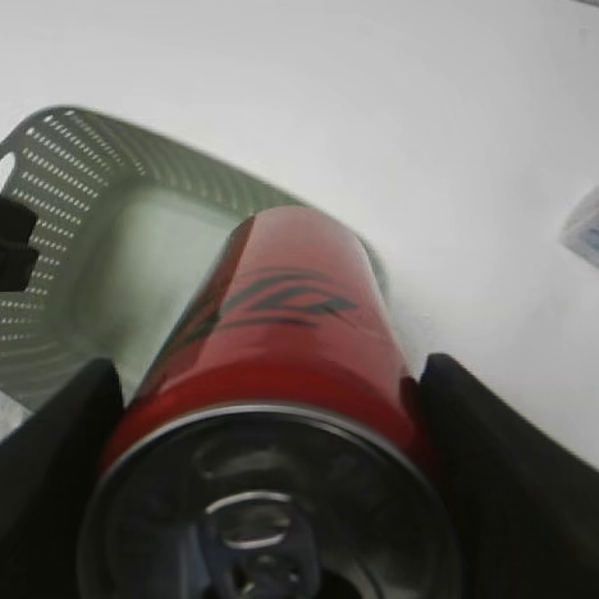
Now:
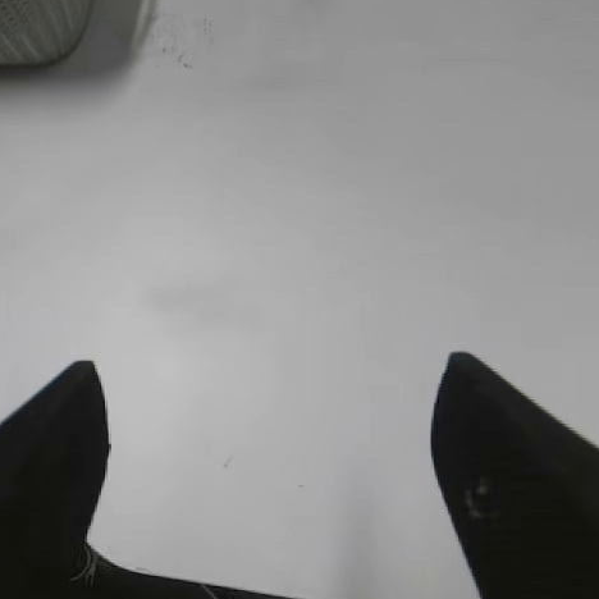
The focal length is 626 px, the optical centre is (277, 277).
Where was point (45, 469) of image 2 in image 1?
on the gripper
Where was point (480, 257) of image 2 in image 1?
out of view
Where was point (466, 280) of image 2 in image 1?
out of view
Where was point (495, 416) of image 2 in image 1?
on the gripper
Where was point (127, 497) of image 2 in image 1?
out of view
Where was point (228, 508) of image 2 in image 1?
out of view
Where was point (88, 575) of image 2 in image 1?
out of view
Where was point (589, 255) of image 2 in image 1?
out of view
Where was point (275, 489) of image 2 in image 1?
out of view
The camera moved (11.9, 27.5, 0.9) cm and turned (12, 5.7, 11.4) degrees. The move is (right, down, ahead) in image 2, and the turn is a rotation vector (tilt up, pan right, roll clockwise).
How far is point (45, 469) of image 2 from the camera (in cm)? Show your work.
Match in image 1: it moves with the camera, so can't triangulate
Estimated depth ~ 8.9 cm
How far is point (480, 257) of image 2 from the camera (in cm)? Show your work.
Match in image 1: out of view, so can't triangulate
Estimated depth ~ 35.5 cm
